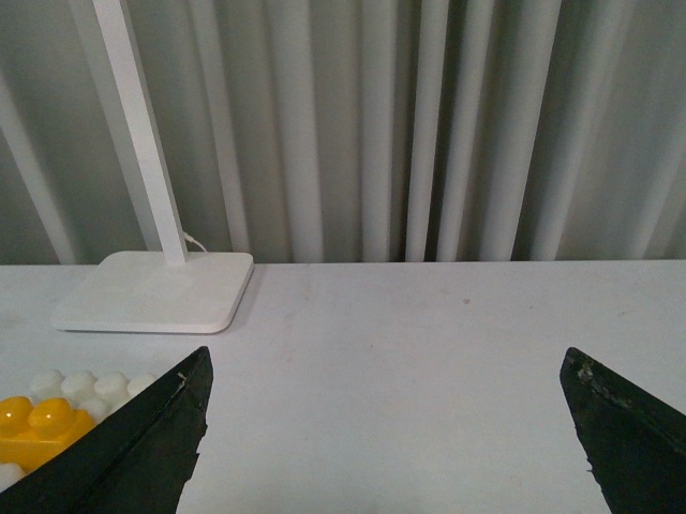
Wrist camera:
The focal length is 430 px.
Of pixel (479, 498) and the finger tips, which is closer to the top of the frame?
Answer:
the finger tips
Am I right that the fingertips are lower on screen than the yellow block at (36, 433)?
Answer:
no
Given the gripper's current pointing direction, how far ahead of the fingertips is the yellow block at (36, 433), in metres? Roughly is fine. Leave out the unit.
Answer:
0.13
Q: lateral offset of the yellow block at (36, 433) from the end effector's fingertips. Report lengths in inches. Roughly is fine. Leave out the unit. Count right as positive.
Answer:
-9
